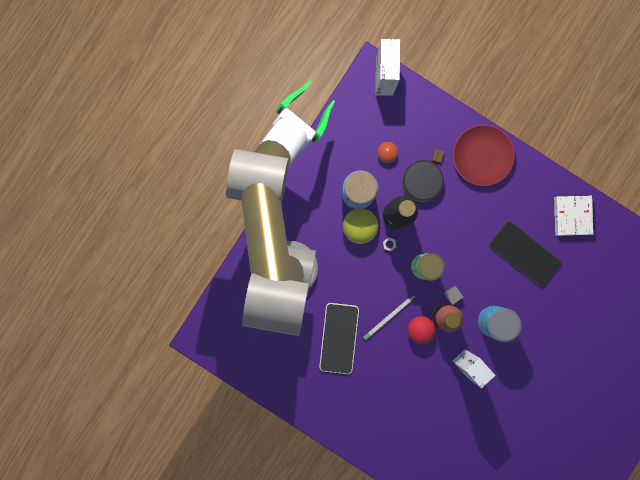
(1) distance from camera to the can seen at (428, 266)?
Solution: 1.77 metres.
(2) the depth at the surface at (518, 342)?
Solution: 1.90 metres.
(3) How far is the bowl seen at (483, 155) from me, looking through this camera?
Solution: 1.91 metres.
